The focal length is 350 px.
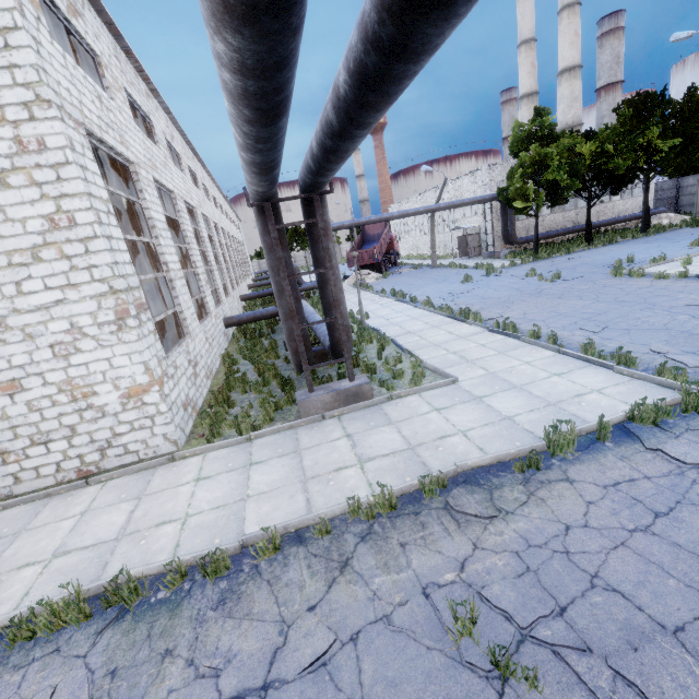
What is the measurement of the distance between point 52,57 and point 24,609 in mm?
9024

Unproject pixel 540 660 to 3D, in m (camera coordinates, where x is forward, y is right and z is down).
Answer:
(3.05, 1.66, 2.71)

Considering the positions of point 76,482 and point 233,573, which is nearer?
point 233,573

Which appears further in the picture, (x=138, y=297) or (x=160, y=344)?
(x=160, y=344)

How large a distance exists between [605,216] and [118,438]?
43.4 m

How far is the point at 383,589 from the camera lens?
3.93 meters

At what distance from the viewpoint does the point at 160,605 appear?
426cm

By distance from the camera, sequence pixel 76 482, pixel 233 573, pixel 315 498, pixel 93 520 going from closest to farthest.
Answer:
pixel 233 573, pixel 315 498, pixel 93 520, pixel 76 482

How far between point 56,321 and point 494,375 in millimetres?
9533

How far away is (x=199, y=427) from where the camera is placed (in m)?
8.93

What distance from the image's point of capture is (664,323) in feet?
31.8

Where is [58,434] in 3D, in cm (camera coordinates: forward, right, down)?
(731, -609, 177)

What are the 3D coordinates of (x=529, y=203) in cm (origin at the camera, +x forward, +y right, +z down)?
(2498, 1284, -1042)

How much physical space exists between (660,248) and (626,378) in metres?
19.6

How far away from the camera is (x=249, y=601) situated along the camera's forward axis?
4.10 m

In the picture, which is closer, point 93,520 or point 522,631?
point 522,631

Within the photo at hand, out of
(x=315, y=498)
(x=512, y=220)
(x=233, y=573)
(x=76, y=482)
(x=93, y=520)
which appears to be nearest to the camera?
(x=233, y=573)

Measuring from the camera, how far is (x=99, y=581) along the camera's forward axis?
181 inches

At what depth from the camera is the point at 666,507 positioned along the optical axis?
4.25m

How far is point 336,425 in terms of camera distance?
7699mm

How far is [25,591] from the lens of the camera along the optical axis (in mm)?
4867

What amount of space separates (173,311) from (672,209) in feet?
160

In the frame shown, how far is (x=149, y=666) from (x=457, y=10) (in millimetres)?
6014
